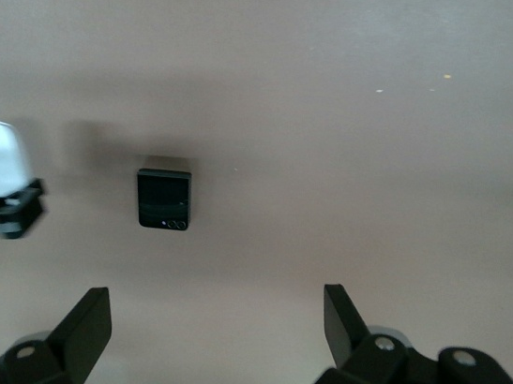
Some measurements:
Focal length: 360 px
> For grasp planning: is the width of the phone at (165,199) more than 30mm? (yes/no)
Yes.
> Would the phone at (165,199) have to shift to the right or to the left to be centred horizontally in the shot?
right
